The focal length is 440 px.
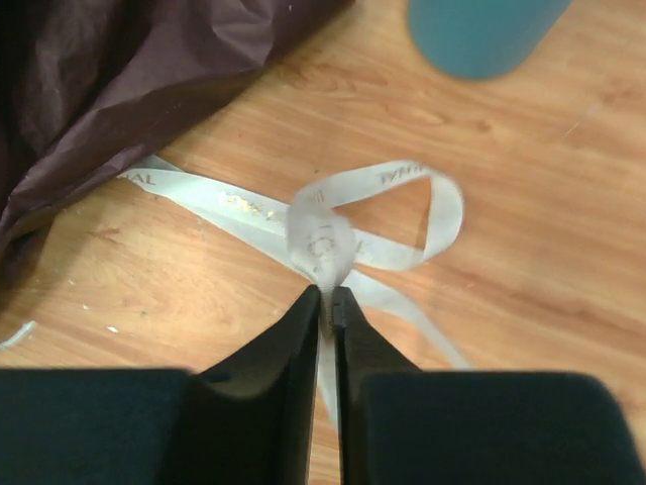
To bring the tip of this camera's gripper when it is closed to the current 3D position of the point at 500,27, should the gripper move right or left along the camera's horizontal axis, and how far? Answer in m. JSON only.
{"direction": "right", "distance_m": 0.101}

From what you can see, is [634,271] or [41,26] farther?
[634,271]

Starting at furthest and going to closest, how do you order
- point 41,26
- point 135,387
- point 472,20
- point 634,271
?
point 634,271 > point 41,26 > point 472,20 > point 135,387

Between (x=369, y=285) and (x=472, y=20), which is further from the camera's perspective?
(x=369, y=285)

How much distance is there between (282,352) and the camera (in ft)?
0.288

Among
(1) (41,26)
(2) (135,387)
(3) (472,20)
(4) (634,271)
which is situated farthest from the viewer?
(4) (634,271)

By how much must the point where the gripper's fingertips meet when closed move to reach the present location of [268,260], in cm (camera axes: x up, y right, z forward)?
(0.6, -4.2, 17.5)

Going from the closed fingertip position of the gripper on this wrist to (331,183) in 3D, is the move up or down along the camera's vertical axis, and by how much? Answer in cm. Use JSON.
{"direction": "up", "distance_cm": 6.2}

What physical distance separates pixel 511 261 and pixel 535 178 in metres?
0.065

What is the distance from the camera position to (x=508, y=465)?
0.029m

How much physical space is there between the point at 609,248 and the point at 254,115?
0.283 m

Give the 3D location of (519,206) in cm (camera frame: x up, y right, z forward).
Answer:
(2.7, 14.7, 31.6)

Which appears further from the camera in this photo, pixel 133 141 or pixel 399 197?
pixel 399 197

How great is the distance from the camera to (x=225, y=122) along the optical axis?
327 millimetres

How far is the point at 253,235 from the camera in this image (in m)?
0.325

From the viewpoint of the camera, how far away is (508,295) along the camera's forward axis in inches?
12.40

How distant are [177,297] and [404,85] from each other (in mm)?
231

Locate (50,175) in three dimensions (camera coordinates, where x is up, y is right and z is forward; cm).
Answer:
(4.1, -16.5, 27.1)

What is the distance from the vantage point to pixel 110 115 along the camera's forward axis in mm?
268

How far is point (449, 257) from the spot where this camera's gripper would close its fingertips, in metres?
0.192

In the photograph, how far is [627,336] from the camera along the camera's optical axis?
1.017 feet

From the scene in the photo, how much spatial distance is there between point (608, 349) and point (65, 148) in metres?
0.395

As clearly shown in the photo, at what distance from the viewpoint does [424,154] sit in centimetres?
32.0

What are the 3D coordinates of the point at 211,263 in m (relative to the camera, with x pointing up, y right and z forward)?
(-0.015, -0.082, 0.326)

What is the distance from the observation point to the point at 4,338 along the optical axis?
1.088 feet

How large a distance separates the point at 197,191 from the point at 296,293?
4.14 inches

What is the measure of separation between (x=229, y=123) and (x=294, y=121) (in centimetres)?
4.8
